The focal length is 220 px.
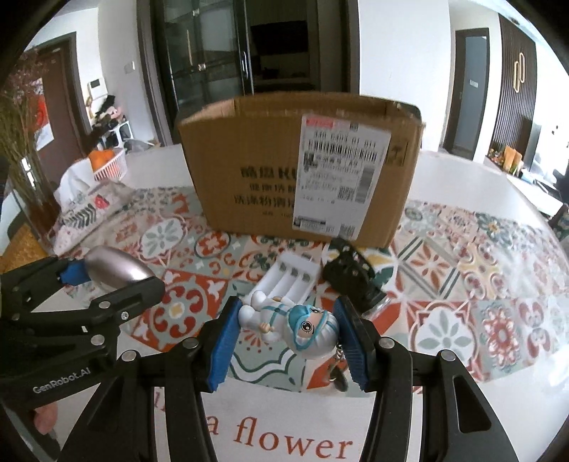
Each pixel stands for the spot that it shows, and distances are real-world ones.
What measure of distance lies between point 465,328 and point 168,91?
2073 mm

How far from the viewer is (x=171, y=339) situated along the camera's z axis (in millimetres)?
181

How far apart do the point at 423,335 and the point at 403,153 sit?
16.8 cm

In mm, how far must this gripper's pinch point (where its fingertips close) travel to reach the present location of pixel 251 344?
79

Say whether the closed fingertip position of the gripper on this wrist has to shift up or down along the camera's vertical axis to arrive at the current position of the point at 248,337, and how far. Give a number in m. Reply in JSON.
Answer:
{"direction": "down", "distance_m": 0.047}

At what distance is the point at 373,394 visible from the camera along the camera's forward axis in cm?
13.8

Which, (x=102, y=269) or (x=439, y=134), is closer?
(x=102, y=269)

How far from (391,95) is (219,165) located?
135.6 centimetres

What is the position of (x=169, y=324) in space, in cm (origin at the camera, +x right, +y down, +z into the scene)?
(-12.2, 8.3, 19.2)

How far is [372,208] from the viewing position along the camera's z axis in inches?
8.12

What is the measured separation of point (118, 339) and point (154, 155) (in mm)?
645

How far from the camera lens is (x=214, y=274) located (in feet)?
0.78

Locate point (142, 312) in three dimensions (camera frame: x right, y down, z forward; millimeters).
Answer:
(-85, 39, 103)

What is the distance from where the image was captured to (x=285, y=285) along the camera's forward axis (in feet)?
0.70

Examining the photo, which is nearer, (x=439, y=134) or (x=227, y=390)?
(x=227, y=390)

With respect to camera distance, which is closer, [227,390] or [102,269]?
[102,269]

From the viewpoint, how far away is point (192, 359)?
0.211ft

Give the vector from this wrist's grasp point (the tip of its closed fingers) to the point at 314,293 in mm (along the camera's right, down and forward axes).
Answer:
(25, 11, 84)

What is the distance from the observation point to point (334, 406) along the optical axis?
13.5 centimetres

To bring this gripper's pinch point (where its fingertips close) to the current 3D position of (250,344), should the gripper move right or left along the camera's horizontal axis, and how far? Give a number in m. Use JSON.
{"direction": "left", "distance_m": 0.034}

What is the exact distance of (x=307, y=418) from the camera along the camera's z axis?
0.13 m

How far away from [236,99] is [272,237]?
0.729 feet

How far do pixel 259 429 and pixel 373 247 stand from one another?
22.6 cm

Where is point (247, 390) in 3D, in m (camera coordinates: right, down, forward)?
(-0.033, 0.119, 0.149)

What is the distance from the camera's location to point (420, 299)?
19.6 centimetres

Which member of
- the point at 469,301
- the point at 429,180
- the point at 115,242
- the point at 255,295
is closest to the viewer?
the point at 255,295

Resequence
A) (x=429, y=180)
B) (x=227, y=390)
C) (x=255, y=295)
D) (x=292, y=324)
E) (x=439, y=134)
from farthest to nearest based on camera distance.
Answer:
(x=439, y=134) > (x=429, y=180) > (x=227, y=390) > (x=255, y=295) > (x=292, y=324)
